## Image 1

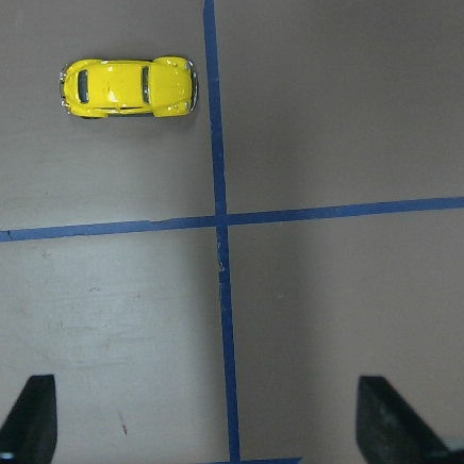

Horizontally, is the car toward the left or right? left
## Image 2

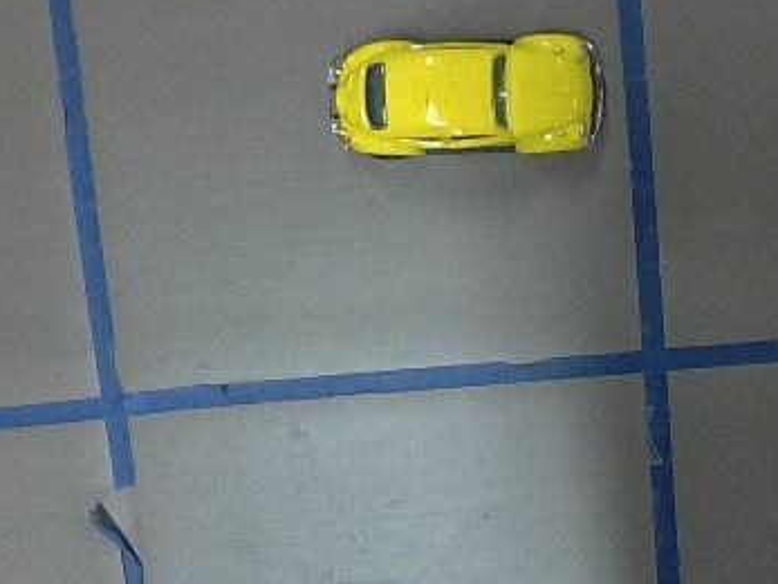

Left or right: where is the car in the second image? right
